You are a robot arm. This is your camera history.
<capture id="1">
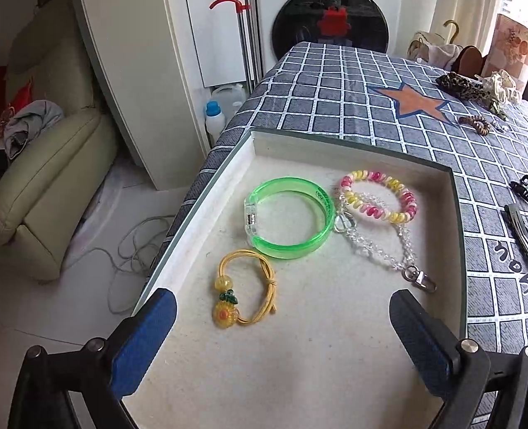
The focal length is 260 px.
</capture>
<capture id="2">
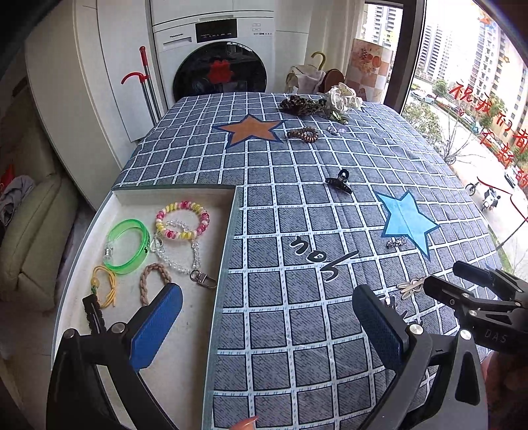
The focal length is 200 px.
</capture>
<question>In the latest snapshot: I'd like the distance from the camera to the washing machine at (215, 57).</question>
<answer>27.4 inches.</answer>
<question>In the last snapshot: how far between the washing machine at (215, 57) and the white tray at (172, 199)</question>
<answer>35.1 inches.</answer>
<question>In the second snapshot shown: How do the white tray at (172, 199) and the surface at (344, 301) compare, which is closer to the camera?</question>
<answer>The surface at (344, 301).</answer>
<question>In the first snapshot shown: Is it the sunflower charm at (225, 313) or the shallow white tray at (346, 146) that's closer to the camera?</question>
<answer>The sunflower charm.</answer>
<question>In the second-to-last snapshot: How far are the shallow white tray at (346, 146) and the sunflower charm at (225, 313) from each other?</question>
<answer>7.1 inches.</answer>
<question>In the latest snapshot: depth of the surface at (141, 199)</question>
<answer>10.2 inches.</answer>
